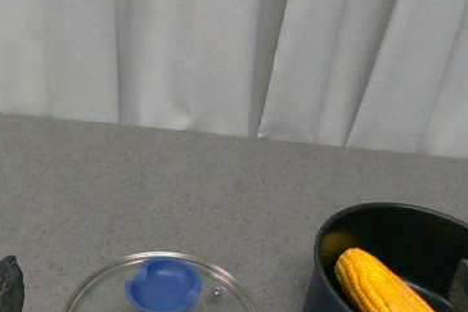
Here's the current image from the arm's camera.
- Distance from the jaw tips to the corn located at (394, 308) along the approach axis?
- 20.5 centimetres
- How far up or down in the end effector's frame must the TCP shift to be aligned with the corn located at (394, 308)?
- 20.8 centimetres down
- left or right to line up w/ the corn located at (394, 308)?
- right
